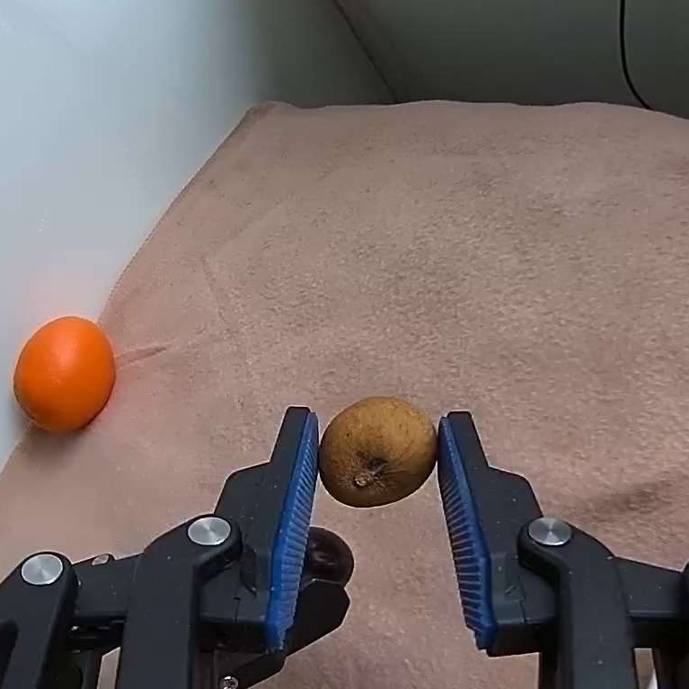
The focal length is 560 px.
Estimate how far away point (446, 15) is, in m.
0.42
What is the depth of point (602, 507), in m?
0.16
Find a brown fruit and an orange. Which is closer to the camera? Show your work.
Brown fruit: at (379, 446), depth ≈ 11.6 cm
Orange: at (65, 369), depth ≈ 29.5 cm
Compare the depths: 11.6 < 29.5
Answer: brown fruit
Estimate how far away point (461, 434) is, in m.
0.11
